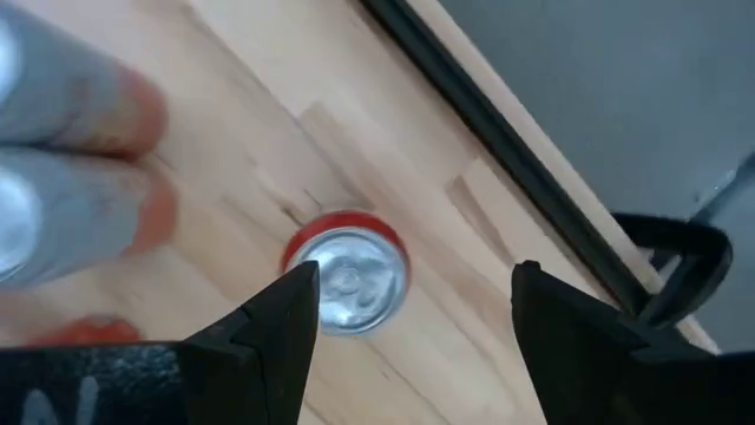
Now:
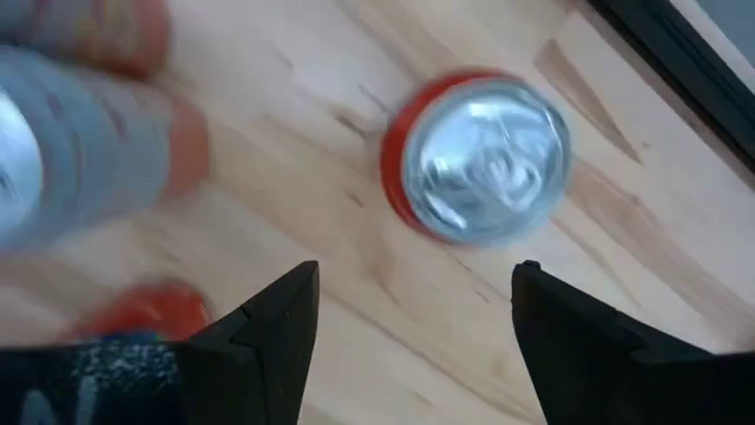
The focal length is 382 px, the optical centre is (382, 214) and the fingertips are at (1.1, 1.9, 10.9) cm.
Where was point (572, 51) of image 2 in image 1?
[475, 186]
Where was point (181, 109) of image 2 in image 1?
[157, 186]
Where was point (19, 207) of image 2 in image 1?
[2, 258]
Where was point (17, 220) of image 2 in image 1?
[2, 267]
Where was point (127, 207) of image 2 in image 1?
[95, 261]
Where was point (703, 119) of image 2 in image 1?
[576, 253]
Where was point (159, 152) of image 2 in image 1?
[133, 223]
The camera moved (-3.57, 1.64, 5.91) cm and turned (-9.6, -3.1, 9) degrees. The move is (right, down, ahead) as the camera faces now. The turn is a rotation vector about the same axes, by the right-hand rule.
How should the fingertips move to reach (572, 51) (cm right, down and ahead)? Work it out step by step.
Match in image 1: (475, 186)
Lens distortion: small
With the camera's turn undone = (475, 186) rotated by (9.6, 3.1, -9) degrees = (489, 103)
Disparity in x = 489 - 572 = -83 px
Pixels from centre = 489 - 382 = 107 px
Depth = (focal length * move right - pixels from centre * move ahead) / disparity = (382 * (-3.57) - 107 * 5.91) / (-83) = (-1363.74 - 632.37) / (-83) = -1996.11 / (-83) = 24.0 cm
Right of the camera: about 12.1 cm
Down from the camera: about -10.3 cm
Offset = (right, down, depth) - fingertips = (12.1, -10.3, 24.0) - (1.1, 1.9, 10.9) = (11.0, -12.2, 13.1) cm
Would closing now pinch that exact spot? no
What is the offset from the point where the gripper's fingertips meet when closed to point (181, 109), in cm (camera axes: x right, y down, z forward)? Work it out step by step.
Match in image 1: (157, 186)
Lens distortion: small
With the camera's turn undone = (157, 186) rotated by (9.6, 3.1, -9) degrees = (174, 156)
Disparity in y = 156 - 109 = 47 px
Pixels from centre = 156 - 214 = -58 px
Depth = (focal length * move down - pixels from centre * move ahead) / disparity = (382 * 1.64 - (-58) * 5.91) / 47 = (626.48 - (-342.78)) / 47 = 969.26 / 47 = 20.6 cm
Right of the camera: about -11.0 cm
Down from the camera: about -5.7 cm
Offset = (right, down, depth) - fingertips = (-11.0, -5.7, 20.6) - (1.1, 1.9, 10.9) = (-12.1, -7.6, 9.7) cm
Would closing now pinch that exact spot? no
